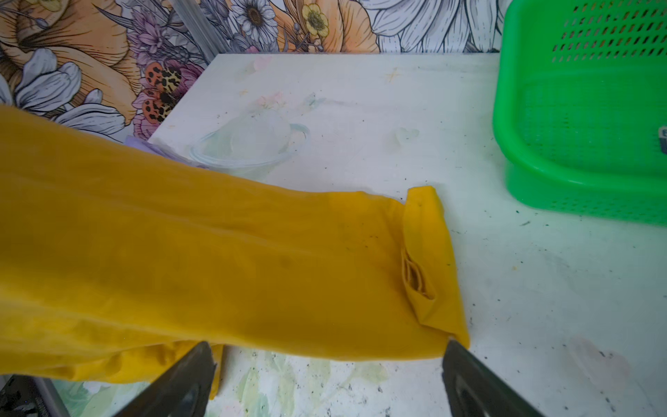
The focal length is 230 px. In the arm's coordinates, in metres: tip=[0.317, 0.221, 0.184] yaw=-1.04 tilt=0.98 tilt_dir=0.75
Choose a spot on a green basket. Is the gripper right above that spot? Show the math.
Green basket: pixel (580, 110)
Going straight down, the gripper lands at: (369, 351)
Gap right in the image ≈ 0.264 m
Gap up in the image ≈ 0.237 m
Image right, in the arm's axes = (cos(yaw), sin(yaw)) = (cos(-1.04), sin(-1.04)) = (0.506, -0.862)
Image up, in the arm's axes = (-sin(yaw), cos(yaw)) = (0.862, 0.506)
Move = gap right × image right + gap up × image up = 0.264 × (0.506, -0.862) + 0.237 × (0.862, 0.506) = (0.338, -0.108) m
Goal = tip + move = (0.317, 0.221) + (0.338, -0.108) = (0.655, 0.113) m
Distance to move = √(0.338² + (-0.108)²) = 0.355 m
Lined up (within 0.02 m)? 0.355 ≥ 0.02, so no
